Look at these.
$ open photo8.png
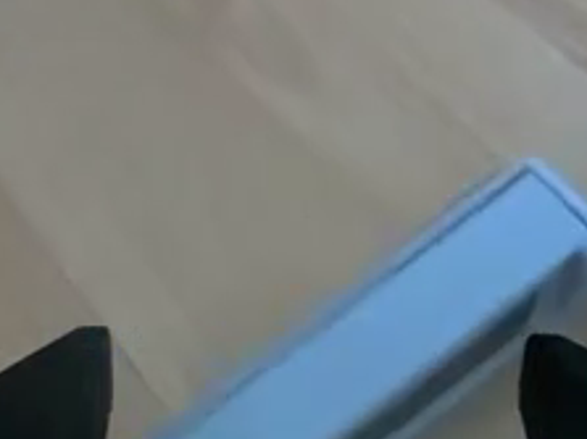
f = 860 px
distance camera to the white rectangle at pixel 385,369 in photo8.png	0.100 m.
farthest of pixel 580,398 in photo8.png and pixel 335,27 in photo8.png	Pixel 335,27 in photo8.png.
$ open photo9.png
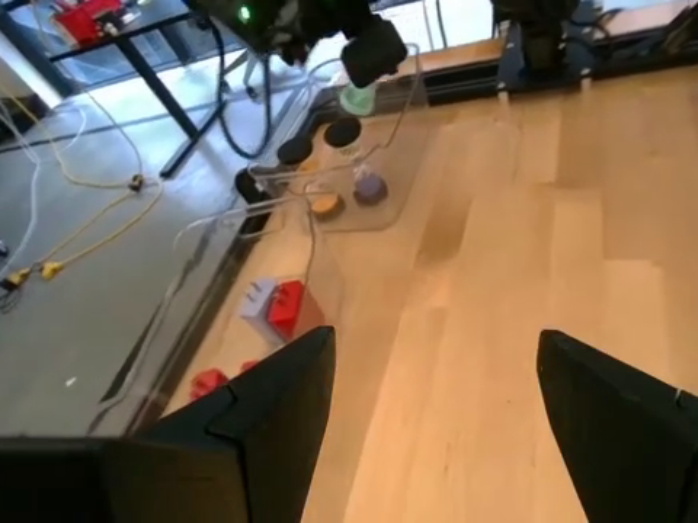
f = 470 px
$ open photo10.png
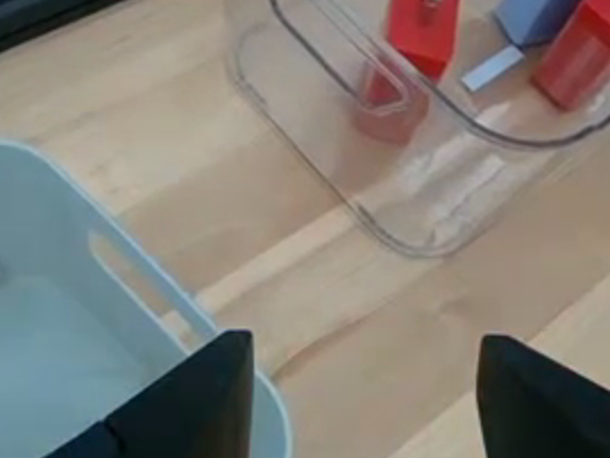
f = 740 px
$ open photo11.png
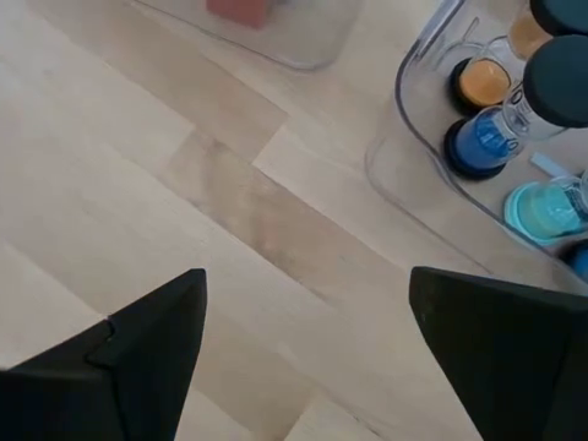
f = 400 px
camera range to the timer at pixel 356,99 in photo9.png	0.522 m.
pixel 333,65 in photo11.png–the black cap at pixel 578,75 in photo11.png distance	0.158 m.
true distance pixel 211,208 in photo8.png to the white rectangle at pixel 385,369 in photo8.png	0.059 m.
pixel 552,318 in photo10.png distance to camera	0.314 m.
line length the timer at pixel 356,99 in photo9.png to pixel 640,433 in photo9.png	0.502 m.
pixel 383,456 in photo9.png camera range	0.385 m.
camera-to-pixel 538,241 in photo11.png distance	0.278 m.
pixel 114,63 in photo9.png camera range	4.354 m.
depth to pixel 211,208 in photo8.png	0.150 m.
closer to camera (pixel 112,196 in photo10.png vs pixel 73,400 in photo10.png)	Pixel 73,400 in photo10.png.
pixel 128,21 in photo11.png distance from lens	0.295 m.
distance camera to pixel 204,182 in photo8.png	0.152 m.
